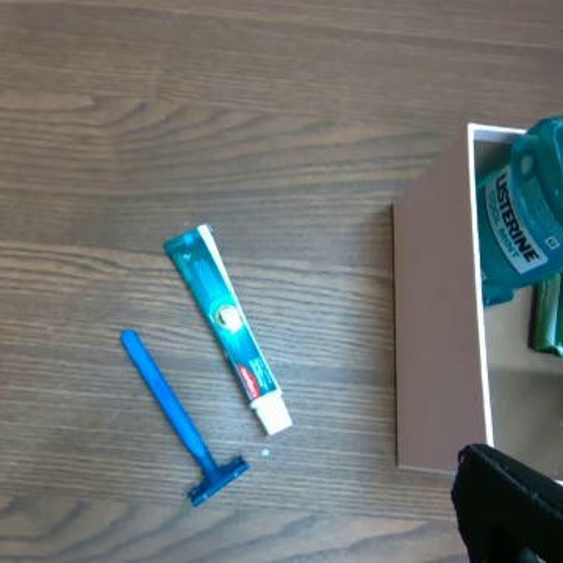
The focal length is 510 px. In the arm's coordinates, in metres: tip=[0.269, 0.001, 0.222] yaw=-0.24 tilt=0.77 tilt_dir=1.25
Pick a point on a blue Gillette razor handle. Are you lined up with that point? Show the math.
Blue Gillette razor handle: at (218, 474)
Going straight down, the gripper lands at: (179, 451)
Gap right in the picture ≈ 0.023 m
Gap up in the picture ≈ -0.013 m
Picture right, in the arm's axes = (cos(yaw), sin(yaw)) = (cos(-0.24), sin(-0.24)) = (0.971, -0.238)
Picture up, in the arm's axes = (-sin(yaw), cos(yaw)) = (0.238, 0.971)
Move = gap right × picture right + gap up × picture up = 0.023 × (0.971, -0.238) + (-0.013) × (0.238, 0.971) = (0.019, -0.018) m
New position = tip + move = (0.269, 0.001) + (0.019, -0.018) = (0.288, -0.017) m
Length of the move = √(0.019² + (-0.018)²) = 0.026 m
Lined up (within 0.02 m)? 0.026 ≥ 0.02, so no
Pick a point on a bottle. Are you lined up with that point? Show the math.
Bottle: at (559, 200)
Going straight down, the gripper lands at: (179, 451)
Gap right in the picture ≈ 0.172 m
Gap up in the picture ≈ 0.112 m
Picture right, in the arm's axes = (cos(yaw), sin(yaw)) = (cos(-0.24), sin(-0.24)) = (0.971, -0.238)
Picture up, in the arm's axes = (-sin(yaw), cos(yaw)) = (0.238, 0.971)
Move = gap right × picture right + gap up × picture up = 0.172 × (0.971, -0.238) + 0.112 × (0.238, 0.971) = (0.194, 0.068) m
New position = tip + move = (0.269, 0.001) + (0.194, 0.068) = (0.463, 0.069) m
Length of the move = √(0.194² + 0.068²) = 0.206 m
Lined up (within 0.02 m)? 0.206 ≥ 0.02, so no
